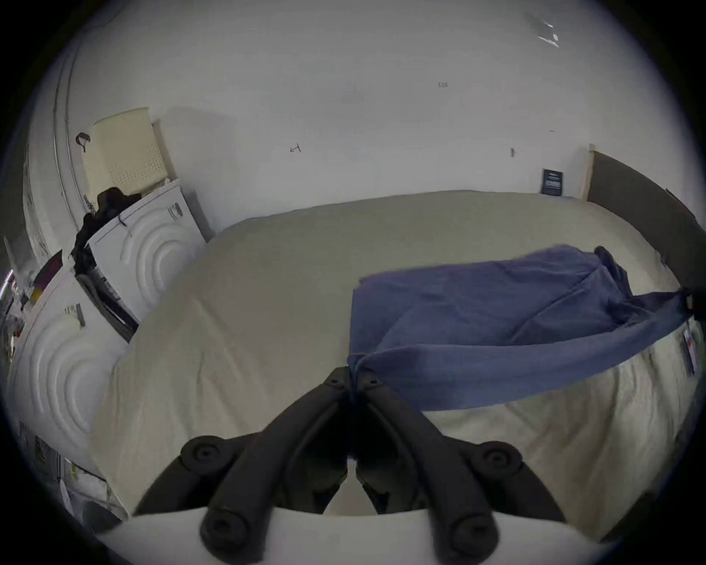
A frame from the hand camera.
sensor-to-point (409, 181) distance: 79.3 centimetres
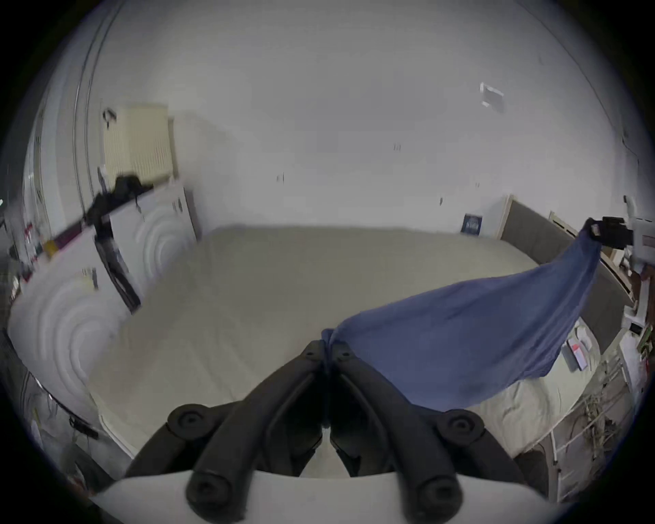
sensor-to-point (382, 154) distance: 91.5 centimetres
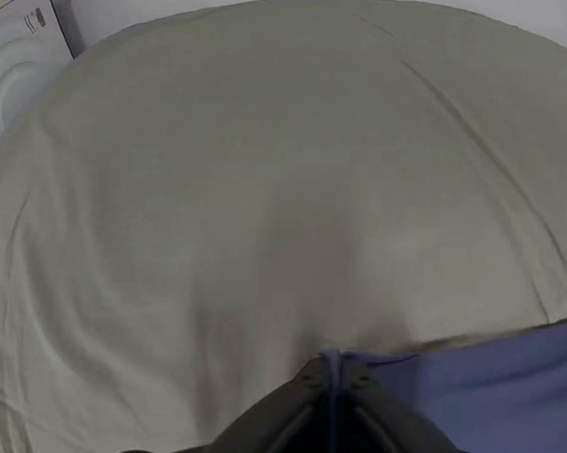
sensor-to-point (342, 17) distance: 40.4 centimetres
